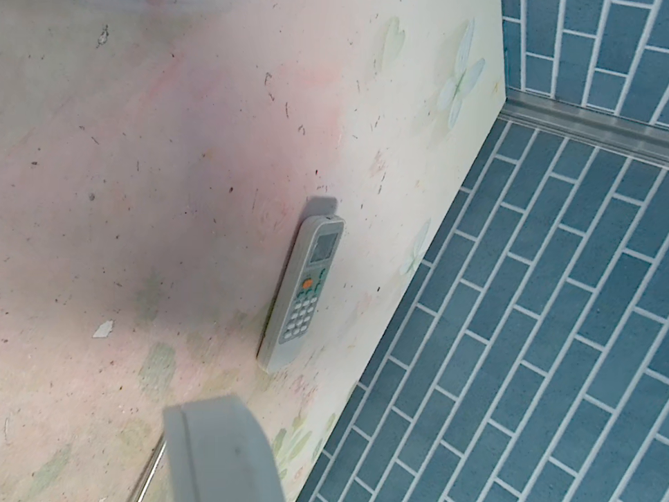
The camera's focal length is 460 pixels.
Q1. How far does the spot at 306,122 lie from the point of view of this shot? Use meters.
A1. Roughly 0.323 meters

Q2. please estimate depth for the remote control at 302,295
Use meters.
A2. Roughly 0.390 meters

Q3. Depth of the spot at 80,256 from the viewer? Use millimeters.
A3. Roughly 203 millimeters

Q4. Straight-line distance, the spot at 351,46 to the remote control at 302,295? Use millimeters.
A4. Roughly 180 millimeters

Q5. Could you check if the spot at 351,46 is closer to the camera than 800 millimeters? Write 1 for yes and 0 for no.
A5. 1

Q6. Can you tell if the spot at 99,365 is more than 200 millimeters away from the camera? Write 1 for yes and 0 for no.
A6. 1

